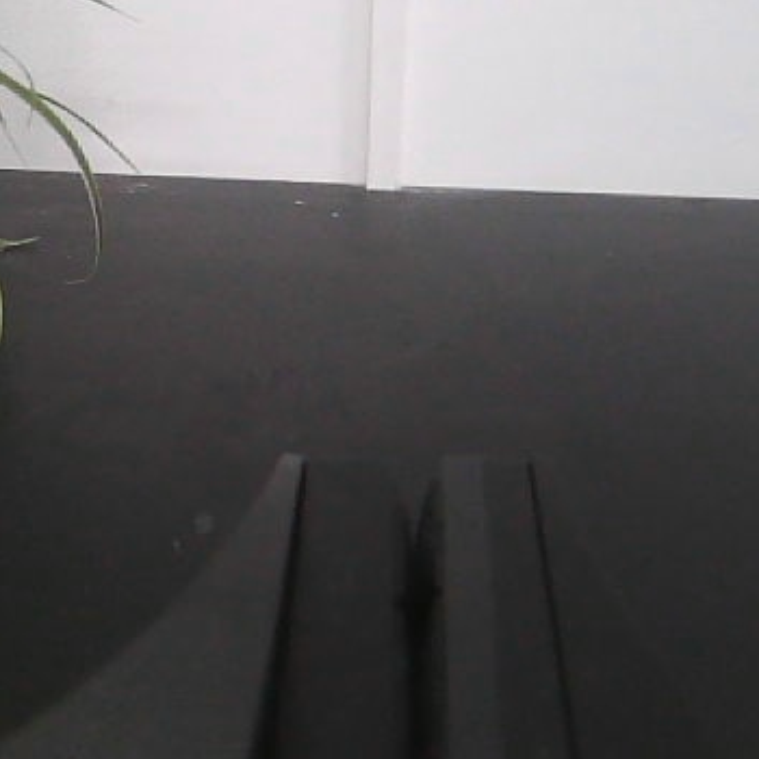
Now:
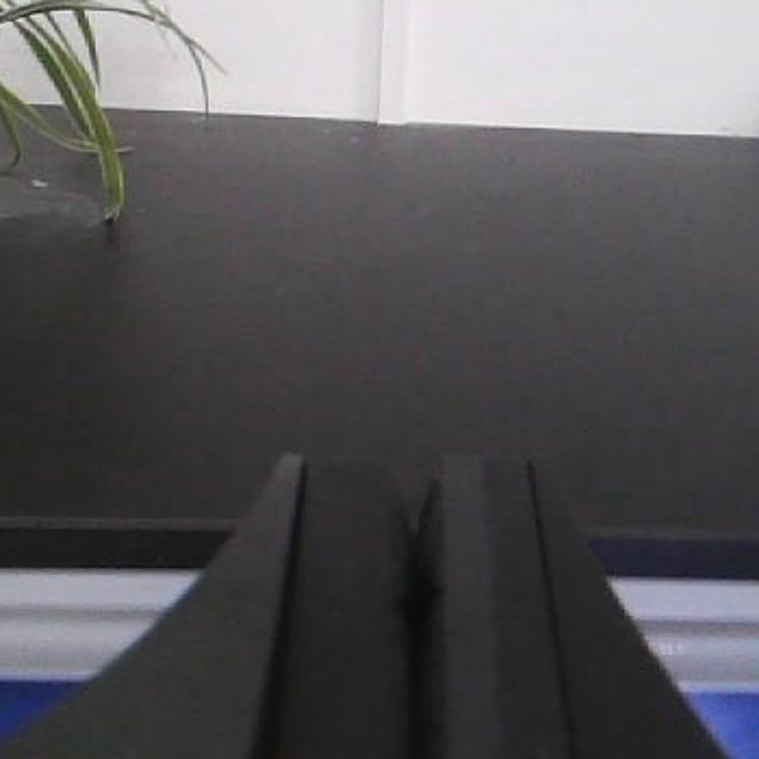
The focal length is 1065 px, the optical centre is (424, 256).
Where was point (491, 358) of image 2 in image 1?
hidden
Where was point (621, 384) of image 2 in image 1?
out of view
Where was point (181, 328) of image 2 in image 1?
[32, 626]
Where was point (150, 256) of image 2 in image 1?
[18, 451]
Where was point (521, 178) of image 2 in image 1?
[555, 279]
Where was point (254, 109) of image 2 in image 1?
[209, 170]
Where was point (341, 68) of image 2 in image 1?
[319, 119]
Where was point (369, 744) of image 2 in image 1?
on the gripper
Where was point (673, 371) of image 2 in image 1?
out of view
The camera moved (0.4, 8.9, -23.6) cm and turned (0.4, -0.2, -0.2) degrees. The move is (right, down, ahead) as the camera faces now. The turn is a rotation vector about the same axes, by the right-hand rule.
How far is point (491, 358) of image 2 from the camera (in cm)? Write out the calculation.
Match in image 1: hidden, so can't triangulate
Depth ≈ 59.0 cm
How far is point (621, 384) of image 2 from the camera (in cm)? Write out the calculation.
Match in image 1: out of view, so can't triangulate
Depth ≈ 56.9 cm
